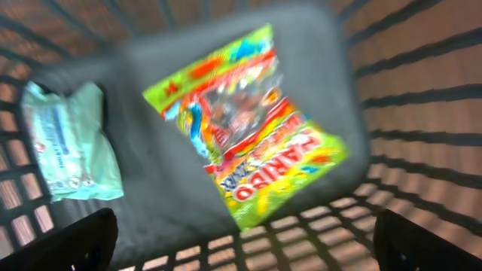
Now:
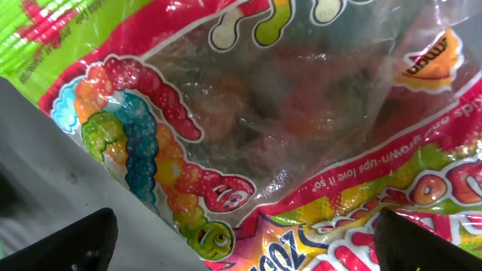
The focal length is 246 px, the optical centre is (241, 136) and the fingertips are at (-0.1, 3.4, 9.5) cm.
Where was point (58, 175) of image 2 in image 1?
[143, 153]
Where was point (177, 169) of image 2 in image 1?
[206, 125]
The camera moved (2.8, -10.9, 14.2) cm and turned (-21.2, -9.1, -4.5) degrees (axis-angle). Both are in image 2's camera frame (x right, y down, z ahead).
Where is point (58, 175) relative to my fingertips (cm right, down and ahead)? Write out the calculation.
Match in image 1: (143, 153)
Lens distortion: small
With the camera's turn undone = (143, 153) rotated by (21.2, 9.1, 4.5) degrees = (185, 55)
Parallax in x = 185 − 58 = 127 px
Pixels from centre = 185 − 241 = -56 px
Depth = (focal length × move right − pixels from centre × move ahead) / parallax = (246 × 2.8 − (-56) × 14.2) / 127 = (688.8 − (-795.2)) / 127 = 1484 / 127 = 11.7 cm
Right of the camera ≈ -8.9 cm
Down from the camera ≈ 1.9 cm
Offset = (right, down, depth) − fingertips = (-8.9, 1.9, 11.7) − (-0.1, 3.4, 9.5) = (-8.8, -1.5, 2.2) cm
Between the fingers? no
